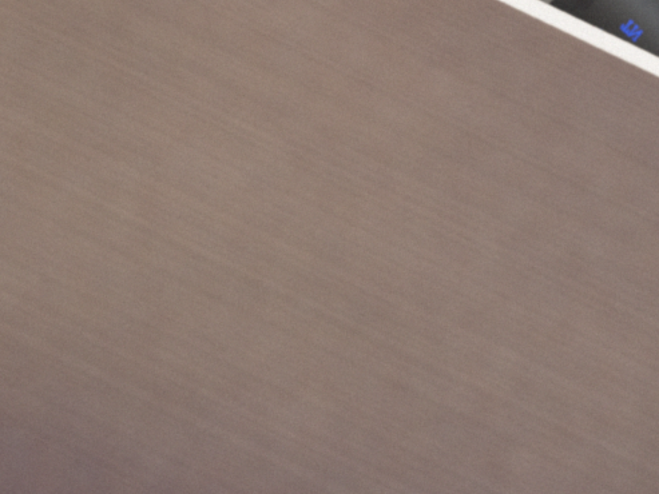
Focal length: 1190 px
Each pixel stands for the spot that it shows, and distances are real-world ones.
**Compute the norm of the vector from point [399, 154] to point [88, 399].**
Around 115 mm.

**Would you say point [399, 154] sits under 200 mm away from the camera? Yes or no?**
No.

**Identify the one closer to the camera: point [88, 399] or point [639, 195].**
Point [639, 195].

**Compute the depth of point [555, 182] in camera coordinates.**
Around 266 mm.

**How far away from the viewer does point [245, 240] sit?**
Around 289 mm.

**Is the distance from the camera to point [199, 216] greater than the distance to point [654, 2]? Yes or no?**
No.

